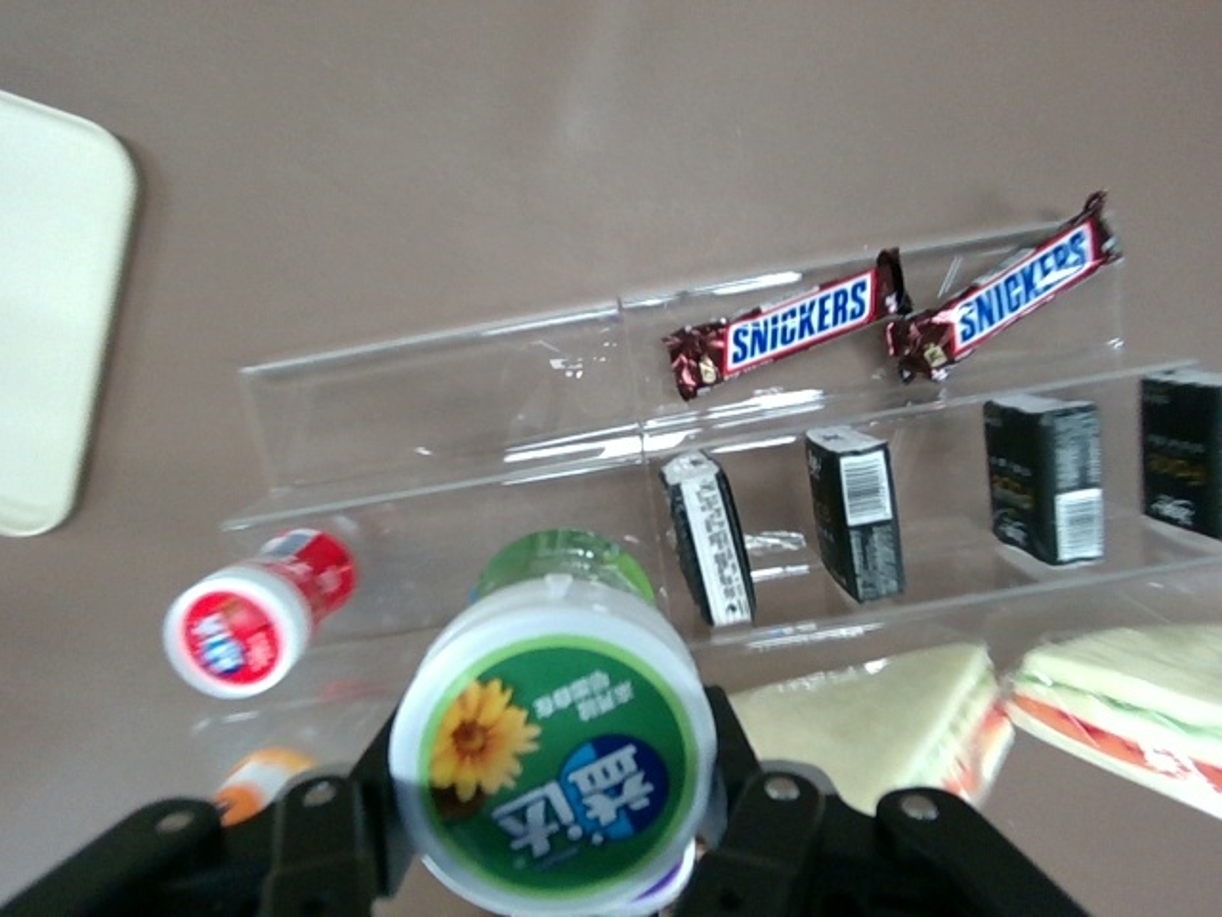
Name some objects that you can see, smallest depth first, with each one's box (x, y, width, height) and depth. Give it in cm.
1. sandwich: [1008, 625, 214, 191]; 29.2 cm
2. sandwich: [729, 642, 283, 172]; 29.6 cm
3. red white bottle: [162, 529, 195, 170]; 31.7 cm
4. orange white bottle: [214, 747, 103, 80]; 32.5 cm
5. small black box: [806, 428, 99, 174]; 32.6 cm
6. small black box: [983, 395, 121, 169]; 33.0 cm
7. small black box: [661, 451, 95, 176]; 33.6 cm
8. small black box: [1140, 371, 82, 168]; 34.9 cm
9. Snickers bar: [886, 191, 235, 191]; 41.3 cm
10. Snickers bar: [664, 248, 247, 151]; 42.0 cm
11. white plastic tray: [0, 92, 137, 443]; 44.1 cm

